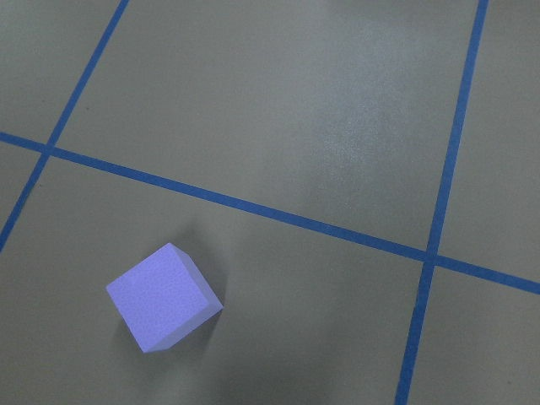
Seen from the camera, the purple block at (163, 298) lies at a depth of 30.0cm.
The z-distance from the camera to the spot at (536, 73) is 40.1cm.
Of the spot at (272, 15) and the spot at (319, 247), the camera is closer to the spot at (319, 247).
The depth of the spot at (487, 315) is 33.9cm.
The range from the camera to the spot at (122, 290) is 30.5cm.
